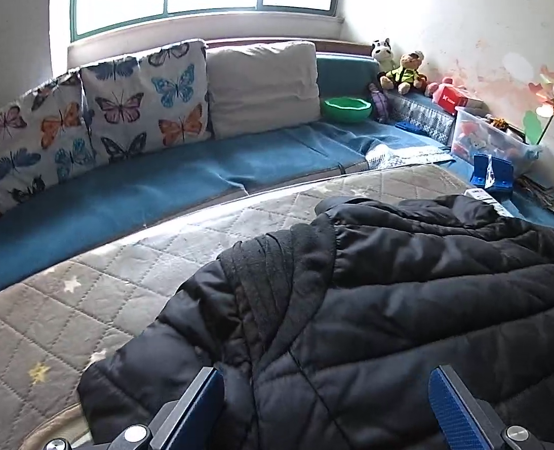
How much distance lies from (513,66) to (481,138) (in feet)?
1.830

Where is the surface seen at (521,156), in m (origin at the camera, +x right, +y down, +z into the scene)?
(1.345, -0.466, 1.352)

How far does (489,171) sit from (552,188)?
0.554 m

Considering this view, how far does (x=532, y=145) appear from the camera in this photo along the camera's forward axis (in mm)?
1327

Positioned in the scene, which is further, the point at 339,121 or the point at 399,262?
the point at 339,121

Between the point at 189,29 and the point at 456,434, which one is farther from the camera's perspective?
the point at 189,29

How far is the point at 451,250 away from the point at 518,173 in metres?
1.868

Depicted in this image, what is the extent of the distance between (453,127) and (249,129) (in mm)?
1326

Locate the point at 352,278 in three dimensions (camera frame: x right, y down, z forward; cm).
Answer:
(4.9, 3.4, 19.6)

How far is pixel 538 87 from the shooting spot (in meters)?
1.203

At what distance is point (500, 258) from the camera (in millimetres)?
208

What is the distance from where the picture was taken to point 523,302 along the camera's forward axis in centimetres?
16.4

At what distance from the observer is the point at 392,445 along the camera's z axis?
4.41 inches

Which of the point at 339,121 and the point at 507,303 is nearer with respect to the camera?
the point at 507,303

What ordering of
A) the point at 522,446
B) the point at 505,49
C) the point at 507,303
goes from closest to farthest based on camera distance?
the point at 522,446 < the point at 507,303 < the point at 505,49

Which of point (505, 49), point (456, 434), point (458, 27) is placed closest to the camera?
point (456, 434)

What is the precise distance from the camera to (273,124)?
6.150 ft

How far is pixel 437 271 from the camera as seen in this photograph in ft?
0.650

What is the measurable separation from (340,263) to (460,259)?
0.312ft

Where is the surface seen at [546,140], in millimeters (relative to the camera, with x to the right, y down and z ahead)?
(1592, -627, 1345)

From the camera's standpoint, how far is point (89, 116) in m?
1.357

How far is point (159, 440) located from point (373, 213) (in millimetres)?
235

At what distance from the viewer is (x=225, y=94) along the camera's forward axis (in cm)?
166.7
